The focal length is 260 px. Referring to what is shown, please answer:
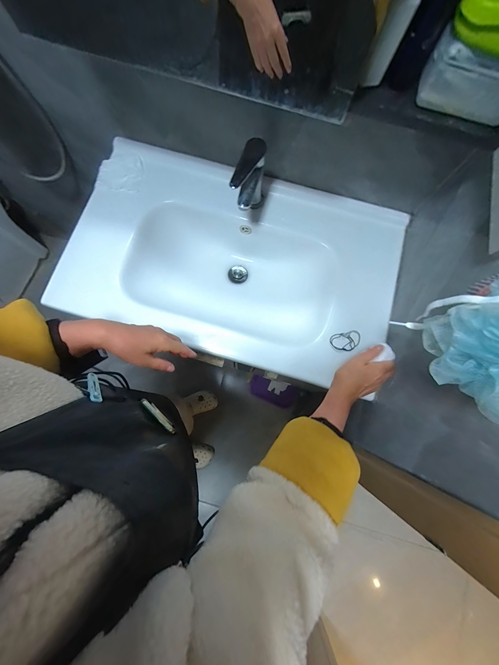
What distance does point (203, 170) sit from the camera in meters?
0.65

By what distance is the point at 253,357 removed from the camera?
1.914 feet

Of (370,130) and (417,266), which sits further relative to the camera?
(417,266)

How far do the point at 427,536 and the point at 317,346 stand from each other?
1.158 ft

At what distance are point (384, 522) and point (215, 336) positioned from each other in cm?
121.5

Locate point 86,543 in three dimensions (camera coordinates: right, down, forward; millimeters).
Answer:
(-99, 128, 157)

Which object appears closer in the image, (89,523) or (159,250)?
(89,523)

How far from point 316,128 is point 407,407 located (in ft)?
1.83

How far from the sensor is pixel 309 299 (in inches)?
28.08

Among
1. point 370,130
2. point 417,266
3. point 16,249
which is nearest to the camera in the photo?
point 370,130

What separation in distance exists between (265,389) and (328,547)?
825 millimetres

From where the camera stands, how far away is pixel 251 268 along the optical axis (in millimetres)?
745

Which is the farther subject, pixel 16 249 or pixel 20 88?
pixel 16 249

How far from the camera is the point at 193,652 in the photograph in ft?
0.54

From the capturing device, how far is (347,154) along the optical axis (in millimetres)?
543

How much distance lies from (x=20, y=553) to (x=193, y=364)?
3.899 feet

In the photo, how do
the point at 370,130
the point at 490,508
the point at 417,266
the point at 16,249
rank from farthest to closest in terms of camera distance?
the point at 16,249
the point at 417,266
the point at 370,130
the point at 490,508

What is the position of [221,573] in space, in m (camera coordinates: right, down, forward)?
(-0.024, 0.205, 0.221)

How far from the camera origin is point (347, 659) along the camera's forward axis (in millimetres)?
1093

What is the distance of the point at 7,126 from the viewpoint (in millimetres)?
710

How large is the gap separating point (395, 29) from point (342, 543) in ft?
5.26

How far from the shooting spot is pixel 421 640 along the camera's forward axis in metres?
1.04

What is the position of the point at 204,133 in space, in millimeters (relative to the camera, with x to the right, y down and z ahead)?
(-106, -473, 615)
